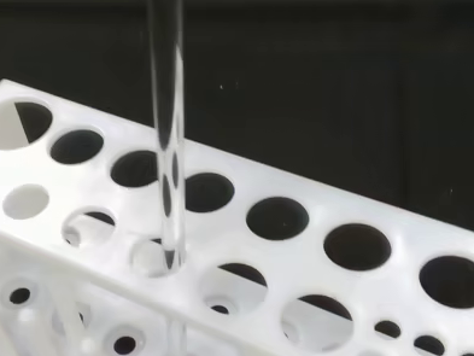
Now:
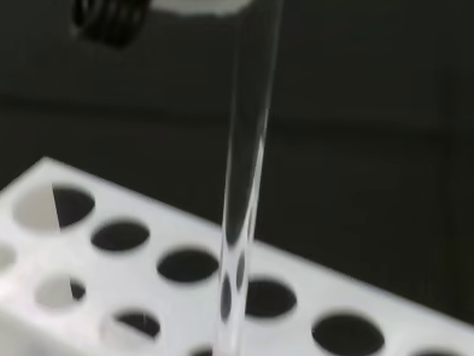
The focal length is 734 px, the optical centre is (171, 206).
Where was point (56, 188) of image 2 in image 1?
[17, 104]
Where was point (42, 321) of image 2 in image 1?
[13, 227]
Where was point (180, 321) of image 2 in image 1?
[131, 219]
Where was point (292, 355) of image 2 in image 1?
[228, 240]
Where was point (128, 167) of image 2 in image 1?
[94, 67]
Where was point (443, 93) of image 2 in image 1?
out of view
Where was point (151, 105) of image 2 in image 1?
[113, 2]
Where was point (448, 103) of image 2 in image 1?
out of view
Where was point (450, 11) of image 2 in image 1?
out of view
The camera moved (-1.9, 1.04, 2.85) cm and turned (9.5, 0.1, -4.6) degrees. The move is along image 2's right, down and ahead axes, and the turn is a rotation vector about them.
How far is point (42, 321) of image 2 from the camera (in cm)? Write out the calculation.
In image 1: (13, 227)
Lens distortion: small
Without the rotation = (13, 227) rotated by (-9.5, -0.1, 4.6) degrees = (3, 337)
Disparity in x = 3 - 42 = -39 px
Pixels from centre = 3 - 171 = -168 px
Depth = (focal length × move right - pixels from centre × move ahead) / disparity = (734 × (-1.9) - (-168) × 2.85) / (-39) = (-1394.6 - (-478.8)) / (-39) = -915.8 / (-39) = 23.5 cm
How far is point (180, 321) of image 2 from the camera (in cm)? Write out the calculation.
In image 1: (131, 219)
Lens distortion: small
Without the rotation = (131, 219) rotated by (-9.5, -0.1, 4.6) degrees = (123, 339)
Disparity in x = 123 - 180 = -57 px
Pixels from centre = 123 - 171 = -48 px
Depth = (focal length × move right - pixels from centre × move ahead) / disparity = (734 × (-1.9) - (-48) × 2.85) / (-57) = (-1394.6 - (-136.8)) / (-57) = -1257.8 / (-57) = 22.1 cm
